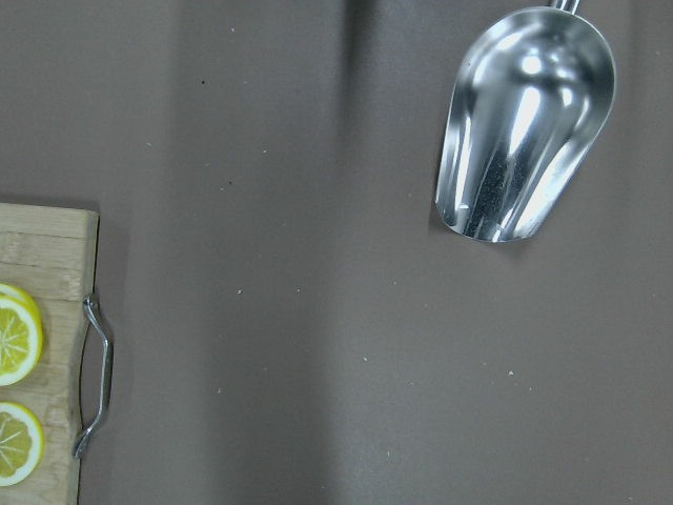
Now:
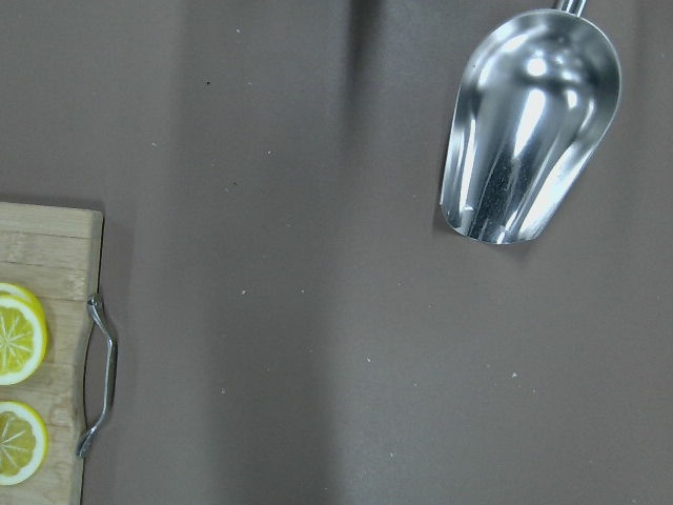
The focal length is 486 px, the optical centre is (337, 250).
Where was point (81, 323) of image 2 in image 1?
[77, 323]
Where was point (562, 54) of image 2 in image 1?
[556, 51]
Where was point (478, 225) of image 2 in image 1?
[474, 224]
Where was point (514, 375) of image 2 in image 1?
[511, 373]
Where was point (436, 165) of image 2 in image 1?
[432, 163]
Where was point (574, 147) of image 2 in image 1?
[569, 145]
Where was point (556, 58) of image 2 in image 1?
[551, 56]
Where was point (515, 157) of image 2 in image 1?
[511, 155]
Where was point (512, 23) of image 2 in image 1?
[507, 21]
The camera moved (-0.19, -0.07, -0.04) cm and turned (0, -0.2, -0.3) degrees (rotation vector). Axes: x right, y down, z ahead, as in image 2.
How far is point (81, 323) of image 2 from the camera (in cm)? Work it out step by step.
Same point in image 1: (77, 323)
Lens distortion: small
With the camera's turn undone = (77, 323) rotated by (0, 0.2, 0.3) degrees = (79, 322)
Shift in x = 79 - 81 = -2 px, too small to triangulate
Depth by eye: about 34.0 cm
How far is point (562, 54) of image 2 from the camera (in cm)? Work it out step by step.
Same point in image 1: (556, 51)
Lens distortion: small
With the camera's turn undone = (556, 51) rotated by (0, 0.2, 0.3) degrees = (559, 52)
Shift in x = 559 - 562 = -3 px, too small to triangulate
Depth by eye: about 30.1 cm
